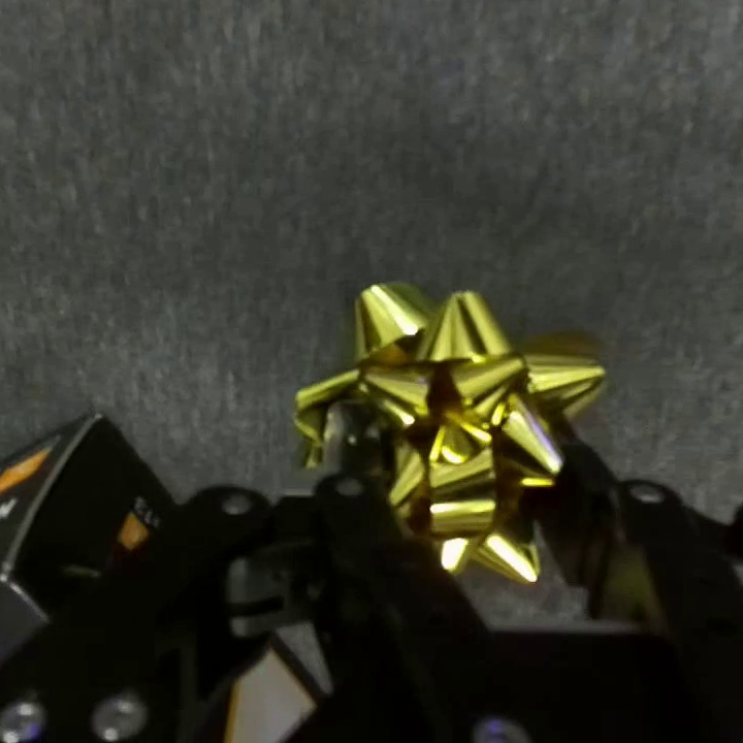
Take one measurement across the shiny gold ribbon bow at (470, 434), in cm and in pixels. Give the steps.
True size ≈ 5.4 cm
Opposite edges: (315, 383), (561, 464)
Size in the image = √((561 − 315)² + (464 − 383)²) = 259 px
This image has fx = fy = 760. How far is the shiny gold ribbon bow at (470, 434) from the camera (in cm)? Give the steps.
Depth = focal length × true size ÷ size in the image = 760 × 5.4 ÷ 259 = 15.8 cm
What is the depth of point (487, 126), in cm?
14.5
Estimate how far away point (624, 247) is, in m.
0.154
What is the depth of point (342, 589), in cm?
10.3
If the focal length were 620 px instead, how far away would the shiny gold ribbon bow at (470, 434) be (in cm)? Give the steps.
Depth = focal length × true size ÷ size in the image = 620 × 5.4 ÷ 259 = 12.9 cm
